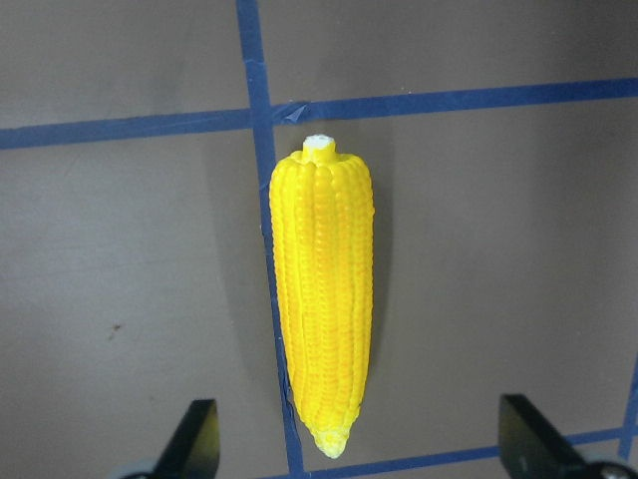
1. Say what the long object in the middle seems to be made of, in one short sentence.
It seems to be made of molded plastic or rubber.
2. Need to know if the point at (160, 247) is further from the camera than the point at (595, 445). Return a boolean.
False
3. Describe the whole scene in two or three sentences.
A bright yellow toy ear of corn lies on a flat grayish-brown surface marked with lines of blue tape. Dark, blurry gripper fingers show at the bottom left and bottom right of the view.
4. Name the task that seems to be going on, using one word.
Grasping
